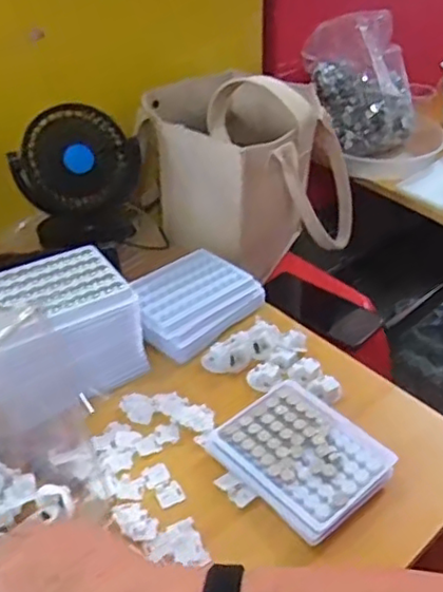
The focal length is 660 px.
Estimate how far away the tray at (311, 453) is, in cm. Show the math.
Endpoints: (246, 406), (358, 509)
Real span: about 12.7 cm
Span in pixels = sqrt((358 - 246)^2 + (509 - 406)^2) = 152 px
Depth = focal length * real span / span in pixels = 660 * 12.7 / 152 = 55.1 cm
